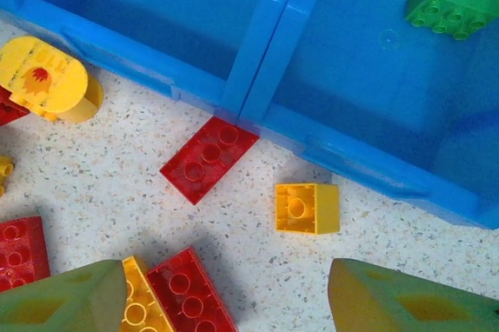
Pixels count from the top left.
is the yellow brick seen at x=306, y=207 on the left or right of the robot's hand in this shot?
Right
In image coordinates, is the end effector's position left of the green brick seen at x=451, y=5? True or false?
True
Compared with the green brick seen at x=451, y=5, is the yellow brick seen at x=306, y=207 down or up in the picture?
Down
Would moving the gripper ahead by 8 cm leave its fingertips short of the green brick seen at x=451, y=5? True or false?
True
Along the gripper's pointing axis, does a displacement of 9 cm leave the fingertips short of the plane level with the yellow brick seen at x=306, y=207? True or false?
True
